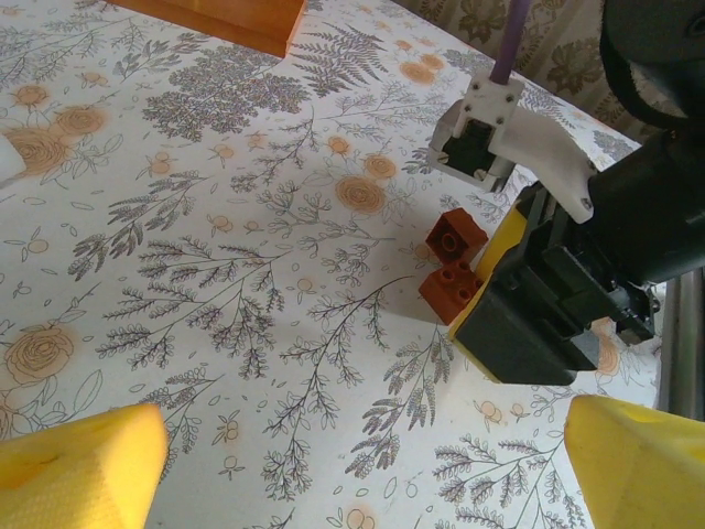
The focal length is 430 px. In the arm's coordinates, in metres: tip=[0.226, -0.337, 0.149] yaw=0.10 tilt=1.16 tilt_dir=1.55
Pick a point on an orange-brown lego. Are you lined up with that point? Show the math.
Orange-brown lego: at (456, 237)
Going straight down, the gripper lands at: (286, 521)
Gap right in the picture ≈ 0.096 m
Gap up in the picture ≈ 0.170 m
Picture right, in the arm's axes = (cos(yaw), sin(yaw)) = (cos(0.10), sin(0.10)) = (0.995, 0.100)
Picture up, in the arm's axes = (-sin(yaw), cos(yaw)) = (-0.100, 0.995)
Move = gap right * picture right + gap up * picture up = 0.096 * (0.995, 0.100) + 0.170 * (-0.100, 0.995) = (0.079, 0.179) m
Target = tip + move = (0.226, -0.337) + (0.079, 0.179) = (0.305, -0.158) m
Distance to move = sqrt(0.079^2 + 0.179^2) = 0.196 m
Lined up (within 0.02 m)? 0.196 >= 0.02, so no
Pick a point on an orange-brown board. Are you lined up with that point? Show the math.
Orange-brown board: at (258, 24)
Going straight down, the gripper lands at: (286, 521)
Gap right in the picture ≈ -0.072 m
Gap up in the picture ≈ 0.400 m
Picture right, in the arm's axes = (cos(yaw), sin(yaw)) = (cos(0.10), sin(0.10)) = (0.995, 0.100)
Picture up, in the arm's axes = (-sin(yaw), cos(yaw)) = (-0.100, 0.995)
Move = gap right * picture right + gap up * picture up = -0.072 * (0.995, 0.100) + 0.400 * (-0.100, 0.995) = (-0.112, 0.391) m
Target = tip + move = (0.226, -0.337) + (-0.112, 0.391) = (0.114, 0.054) m
Distance to move = sqrt((-0.112)^2 + 0.391^2) = 0.407 m
Lined up (within 0.02 m)? 0.407 >= 0.02, so no
